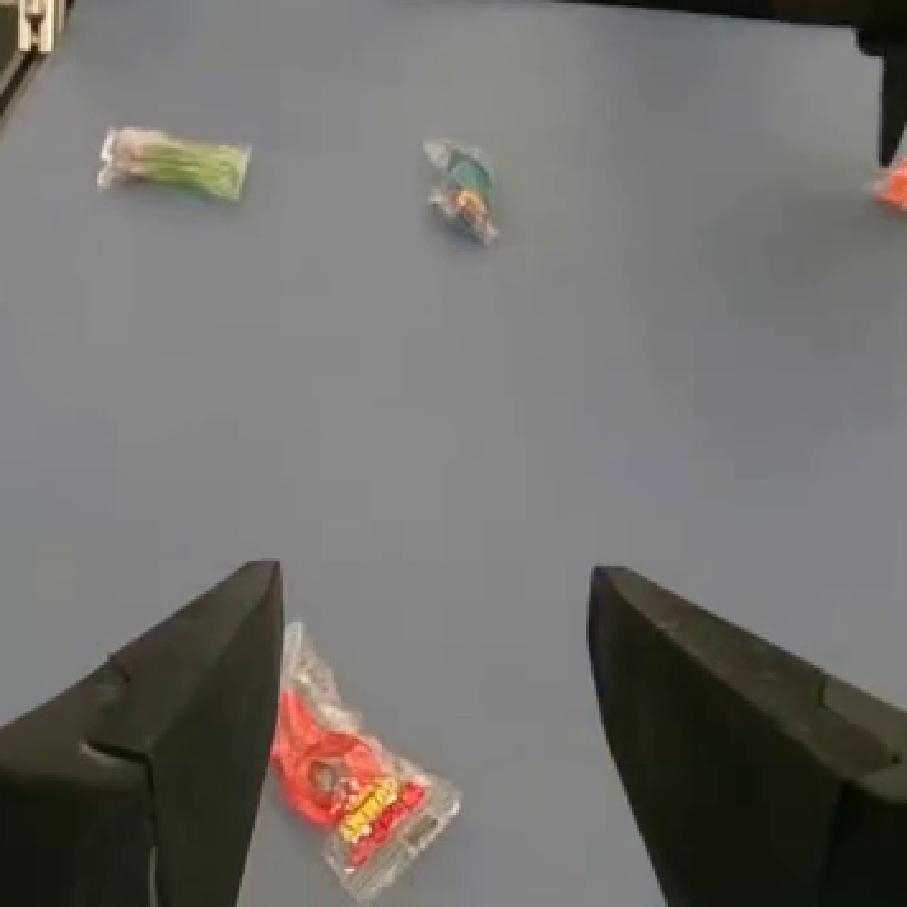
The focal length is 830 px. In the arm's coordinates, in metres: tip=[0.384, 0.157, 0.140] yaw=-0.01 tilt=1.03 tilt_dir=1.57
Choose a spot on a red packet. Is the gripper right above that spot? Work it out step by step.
Red packet: at (357, 791)
Where the gripper would land: (417, 844)
Error right in the image: about -0.015 m
Error up in the image: about 0.013 m
Image right, in the arm's axes = (cos(yaw), sin(yaw)) = (cos(-0.01), sin(-0.01)) = (1.000, -0.010)
Image up, in the arm's axes = (-sin(yaw), cos(yaw)) = (0.010, 1.000)
Move = error right * image right + error up * image up = -0.015 * (1.000, -0.010) + 0.013 * (0.010, 1.000) = (-0.015, 0.013) m
Target = tip + move = (0.384, 0.157) + (-0.015, 0.013) = (0.369, 0.170) m
Distance to move = sqrt((-0.015)^2 + 0.013^2) = 0.01985 m
Lined up (within 0.02 m)? 0.01985 < 0.02, so yes
